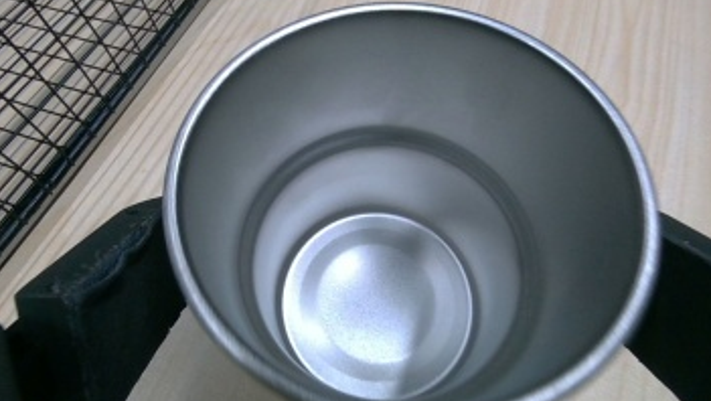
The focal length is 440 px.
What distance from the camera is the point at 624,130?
0.073 meters

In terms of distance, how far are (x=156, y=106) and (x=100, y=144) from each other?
0.027 m

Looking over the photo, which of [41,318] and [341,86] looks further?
[341,86]

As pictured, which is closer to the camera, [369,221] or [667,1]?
[369,221]

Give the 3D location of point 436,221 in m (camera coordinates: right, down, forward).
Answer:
(0.020, 0.005, 0.112)

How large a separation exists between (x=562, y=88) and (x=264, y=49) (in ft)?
0.177

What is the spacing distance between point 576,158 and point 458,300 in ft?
0.151

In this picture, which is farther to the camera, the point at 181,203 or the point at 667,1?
the point at 667,1

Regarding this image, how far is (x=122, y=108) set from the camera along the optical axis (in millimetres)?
181

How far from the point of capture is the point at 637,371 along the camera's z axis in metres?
0.136

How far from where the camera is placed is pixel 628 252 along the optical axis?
2.54 inches

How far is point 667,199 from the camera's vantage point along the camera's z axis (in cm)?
16.4

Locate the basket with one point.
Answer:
(17, 63)

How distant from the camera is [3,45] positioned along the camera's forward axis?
192mm

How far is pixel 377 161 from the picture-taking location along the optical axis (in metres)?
0.104

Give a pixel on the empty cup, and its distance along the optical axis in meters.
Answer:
(402,246), 0.116 meters

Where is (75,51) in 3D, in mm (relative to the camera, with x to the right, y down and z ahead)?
(-129, -69, 194)

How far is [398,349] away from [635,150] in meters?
0.065

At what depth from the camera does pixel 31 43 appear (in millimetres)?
196
